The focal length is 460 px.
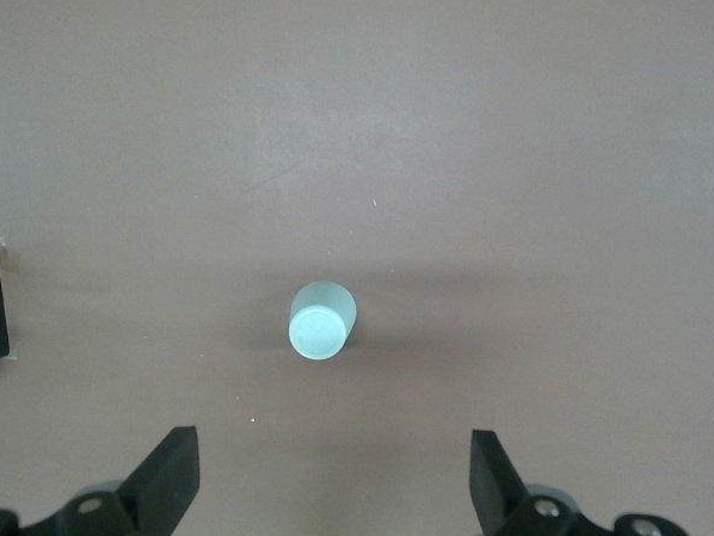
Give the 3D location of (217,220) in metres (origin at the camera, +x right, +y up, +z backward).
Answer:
(-0.155, 0.053, -0.520)

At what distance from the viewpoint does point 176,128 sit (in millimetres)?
503

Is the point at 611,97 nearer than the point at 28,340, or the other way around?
the point at 611,97

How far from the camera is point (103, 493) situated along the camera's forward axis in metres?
0.12

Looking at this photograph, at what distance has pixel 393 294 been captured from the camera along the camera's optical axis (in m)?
0.53

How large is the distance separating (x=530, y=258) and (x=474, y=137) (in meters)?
0.15

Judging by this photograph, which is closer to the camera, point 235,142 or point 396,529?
point 235,142

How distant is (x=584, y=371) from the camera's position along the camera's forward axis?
0.55 meters

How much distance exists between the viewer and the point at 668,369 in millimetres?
548

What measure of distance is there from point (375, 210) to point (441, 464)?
0.33 m

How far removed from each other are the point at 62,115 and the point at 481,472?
0.56 meters

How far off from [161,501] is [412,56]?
478 millimetres

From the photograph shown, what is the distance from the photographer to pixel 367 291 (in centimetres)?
53.4

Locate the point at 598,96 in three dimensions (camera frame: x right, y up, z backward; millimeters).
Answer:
(264, 188, -495)

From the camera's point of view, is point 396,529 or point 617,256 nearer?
point 617,256

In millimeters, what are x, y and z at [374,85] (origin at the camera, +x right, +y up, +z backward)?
(19, 195, -495)

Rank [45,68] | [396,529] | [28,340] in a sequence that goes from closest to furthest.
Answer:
1. [45,68]
2. [28,340]
3. [396,529]

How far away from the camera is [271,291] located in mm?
534

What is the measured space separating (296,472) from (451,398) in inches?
8.43

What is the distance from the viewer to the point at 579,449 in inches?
22.31

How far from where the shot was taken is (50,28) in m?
0.49

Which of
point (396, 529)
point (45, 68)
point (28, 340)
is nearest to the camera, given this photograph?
point (45, 68)

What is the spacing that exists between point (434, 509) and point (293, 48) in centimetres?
57.3
